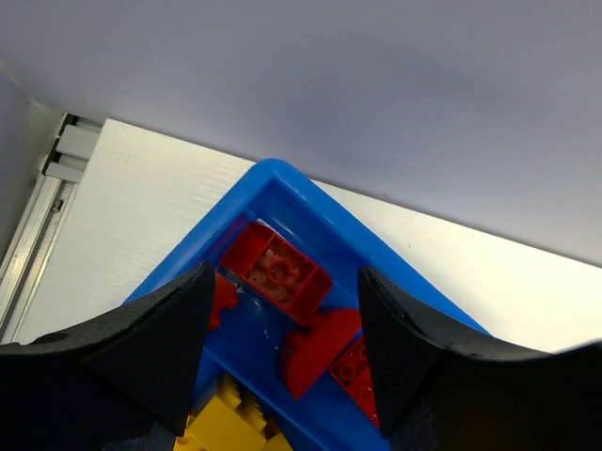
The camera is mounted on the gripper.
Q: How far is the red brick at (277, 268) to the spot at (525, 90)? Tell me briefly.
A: Roughly 0.142 m in a straight line.
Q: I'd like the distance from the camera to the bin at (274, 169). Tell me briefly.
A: About 0.174 m from the camera.
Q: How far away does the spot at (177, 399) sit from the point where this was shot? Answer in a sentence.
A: The spot at (177, 399) sits about 0.108 m away.
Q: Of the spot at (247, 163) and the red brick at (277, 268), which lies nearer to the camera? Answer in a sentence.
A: I'd say the red brick at (277, 268).
